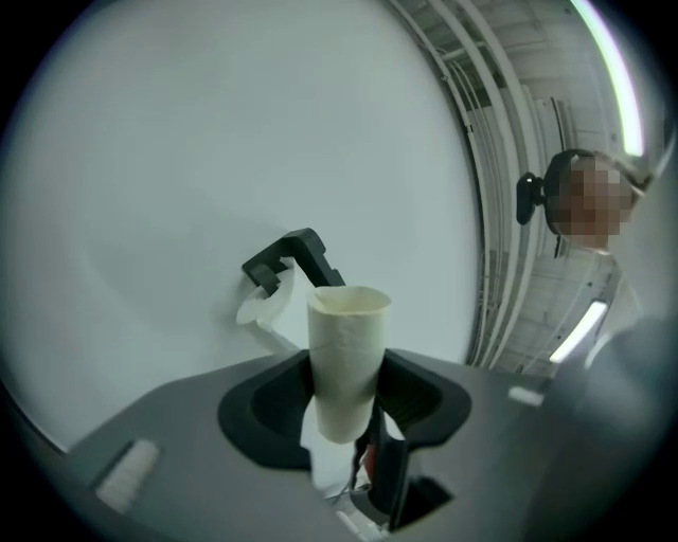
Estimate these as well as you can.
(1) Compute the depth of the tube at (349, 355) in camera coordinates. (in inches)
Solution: Approximately 2.8 inches
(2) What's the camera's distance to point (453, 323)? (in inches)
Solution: Approximately 32.6 inches
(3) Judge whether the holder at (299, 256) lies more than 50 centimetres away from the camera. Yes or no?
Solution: No
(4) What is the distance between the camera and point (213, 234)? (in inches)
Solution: Approximately 7.3 inches
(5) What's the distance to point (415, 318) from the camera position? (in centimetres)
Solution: Approximately 51.6 centimetres
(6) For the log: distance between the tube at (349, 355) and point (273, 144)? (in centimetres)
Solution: Approximately 29.7 centimetres
